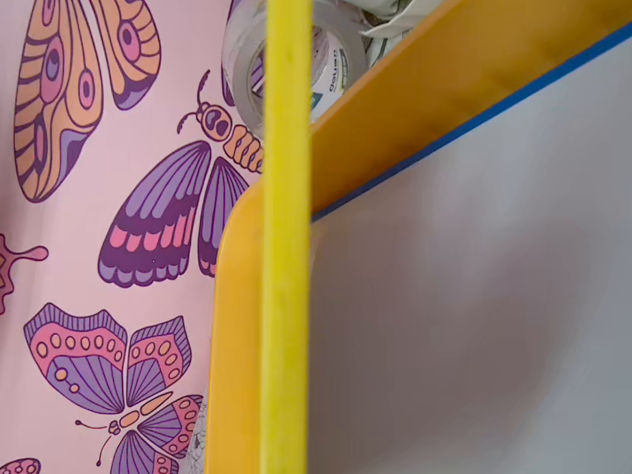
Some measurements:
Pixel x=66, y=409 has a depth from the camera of 484 mm.
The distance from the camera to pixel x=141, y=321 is 493 mm.
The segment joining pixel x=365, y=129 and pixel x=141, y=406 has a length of 423 mm.
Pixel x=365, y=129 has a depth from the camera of 276 mm.
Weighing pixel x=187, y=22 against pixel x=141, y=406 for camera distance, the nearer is pixel x=187, y=22.
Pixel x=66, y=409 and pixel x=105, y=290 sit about 145 mm from each other.
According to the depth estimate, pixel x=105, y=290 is 467 mm from the camera.
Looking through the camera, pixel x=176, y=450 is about 560 mm away.
